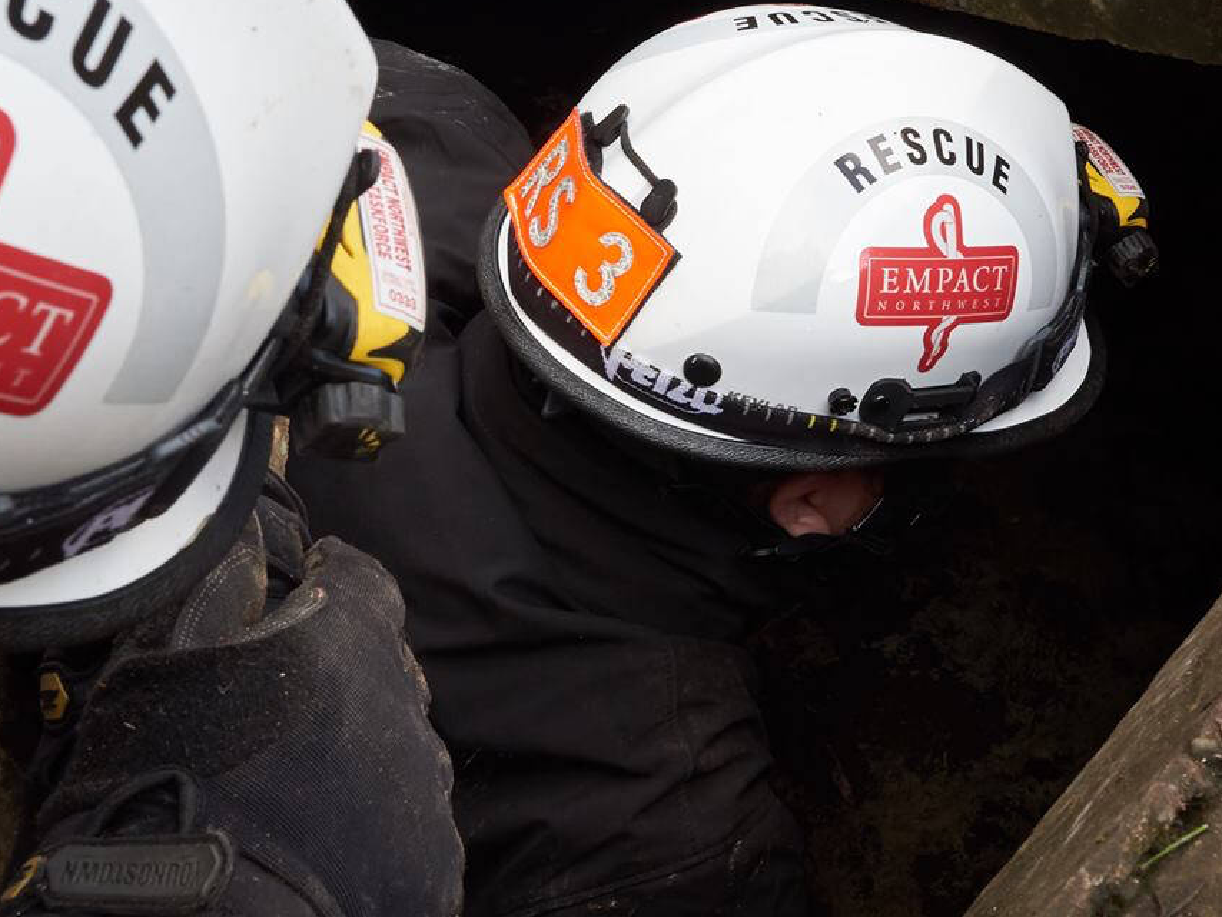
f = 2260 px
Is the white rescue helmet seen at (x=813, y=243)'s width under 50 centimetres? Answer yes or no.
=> Yes.
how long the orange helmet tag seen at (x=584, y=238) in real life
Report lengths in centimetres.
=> The length of the orange helmet tag seen at (x=584, y=238) is about 9 centimetres.
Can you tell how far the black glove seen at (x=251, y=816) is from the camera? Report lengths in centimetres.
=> Judging by eye, the black glove seen at (x=251, y=816) is 73 centimetres from the camera.
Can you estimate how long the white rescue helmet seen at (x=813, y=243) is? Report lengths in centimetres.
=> In real life, the white rescue helmet seen at (x=813, y=243) is about 29 centimetres long.
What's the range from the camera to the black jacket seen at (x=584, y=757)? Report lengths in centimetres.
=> In this image, the depth of the black jacket seen at (x=584, y=757) is roughly 93 centimetres.
